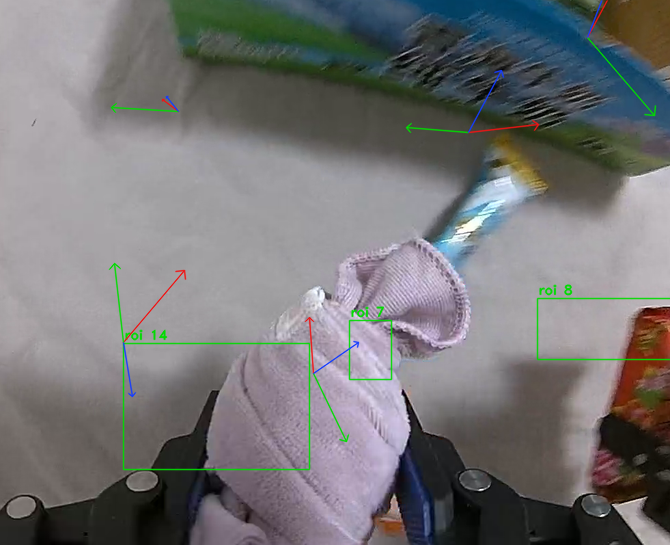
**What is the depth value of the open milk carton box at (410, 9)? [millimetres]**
146 mm

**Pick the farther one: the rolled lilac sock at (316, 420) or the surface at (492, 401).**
the surface at (492, 401)

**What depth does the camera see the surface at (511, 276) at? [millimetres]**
228 mm

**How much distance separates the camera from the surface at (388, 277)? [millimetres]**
105 mm

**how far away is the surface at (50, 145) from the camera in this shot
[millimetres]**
184 mm

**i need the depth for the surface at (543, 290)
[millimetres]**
232 mm

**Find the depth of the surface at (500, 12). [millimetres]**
134 mm

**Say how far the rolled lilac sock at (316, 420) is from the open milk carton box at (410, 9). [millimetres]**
156 mm

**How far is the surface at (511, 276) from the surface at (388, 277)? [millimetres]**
152 mm

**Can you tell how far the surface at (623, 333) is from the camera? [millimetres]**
244 mm

